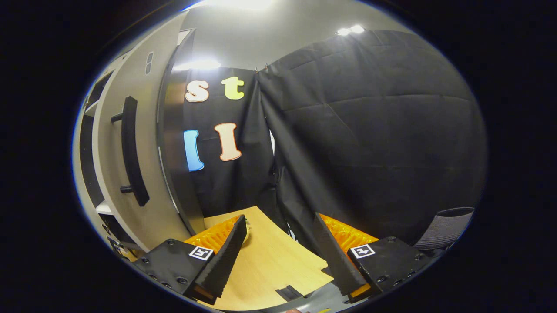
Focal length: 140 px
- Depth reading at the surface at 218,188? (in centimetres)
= 93.5
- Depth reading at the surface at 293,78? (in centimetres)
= 83.4
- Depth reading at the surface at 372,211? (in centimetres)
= 57.9
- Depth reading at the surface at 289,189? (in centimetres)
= 103.8
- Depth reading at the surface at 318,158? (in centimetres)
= 80.0
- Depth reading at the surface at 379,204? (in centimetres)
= 54.8
